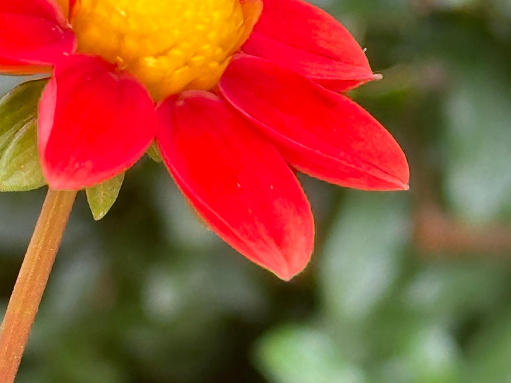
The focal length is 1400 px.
[request] What's the camera's distance to the green bract @ <14, 138> (meters)? Reply in plain English.
[reply] Looks like 0.151 metres.
[request] What is the distance between the camera and the flower disc floret (meters)? Reply in plain English.
[reply] 0.160 metres, roughly.
[request] What depth would a depth sensor at the camera report for the red dahlia flower (meters)? Reply in plain English.
[reply] Approximately 0.159 metres.
[request] Would you say pixel <78, 145> lies more than 0.062 metres from where the camera is? True or false?
[reply] True
[request] How far into the scene is pixel <324, 128>, counting from the camera (meters)? Reply in plain English.
[reply] Pixel <324, 128> sits about 0.163 metres away.
